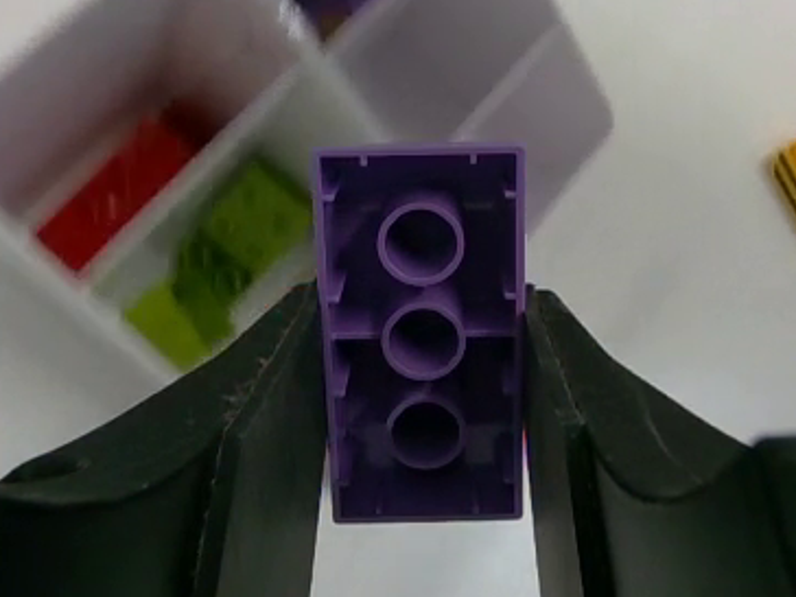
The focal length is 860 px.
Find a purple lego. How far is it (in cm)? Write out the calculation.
Location: (420, 226)
Endpoints: (418, 149), (418, 519)
Size in the image = 519 - 149 = 370 px
Physical size ≈ 6.0 cm
Depth = focal length × physical size / size in the image = 860 × 6.0 / 370 = 13.9 cm
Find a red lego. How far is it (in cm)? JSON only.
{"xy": [154, 154], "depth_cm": 30.2}
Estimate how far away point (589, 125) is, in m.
0.36
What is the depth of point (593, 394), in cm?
9.4
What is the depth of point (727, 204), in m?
0.45
